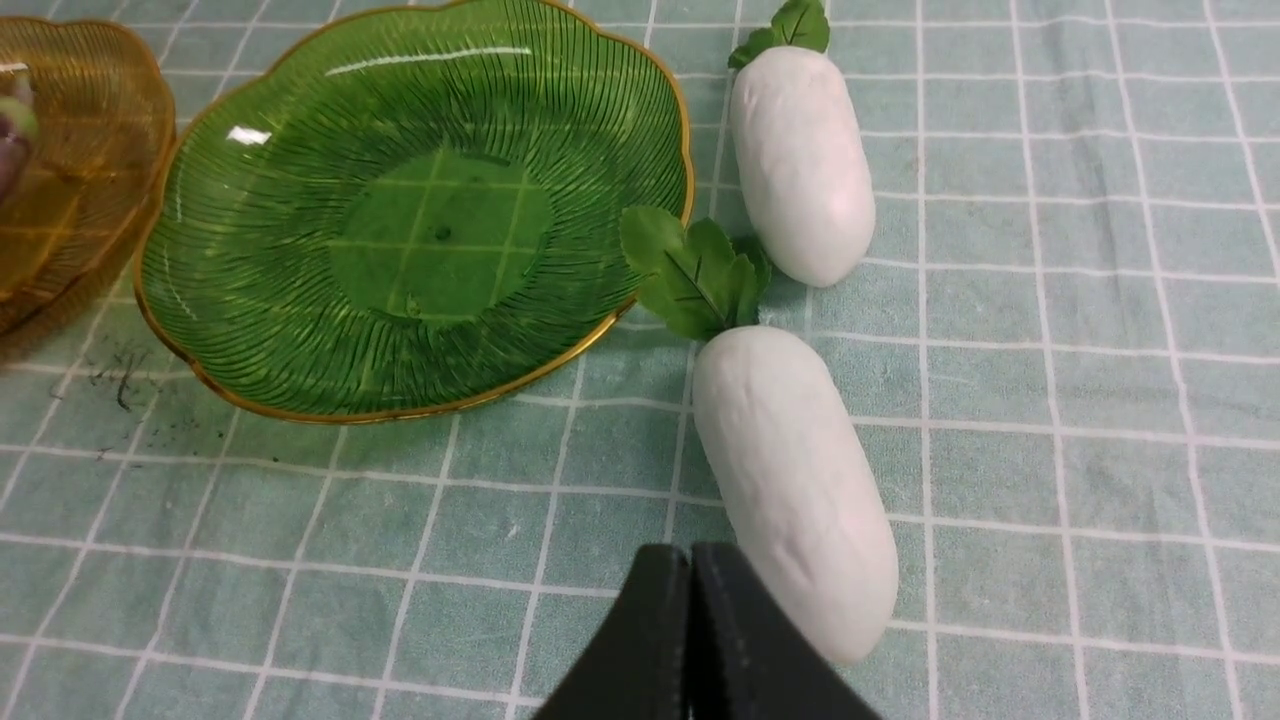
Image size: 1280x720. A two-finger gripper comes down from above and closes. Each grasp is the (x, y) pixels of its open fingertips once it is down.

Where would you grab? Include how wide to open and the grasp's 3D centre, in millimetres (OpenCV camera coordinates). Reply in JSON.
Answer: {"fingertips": [[695, 521], [890, 462]], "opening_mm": 73, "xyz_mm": [48, 41, 324]}

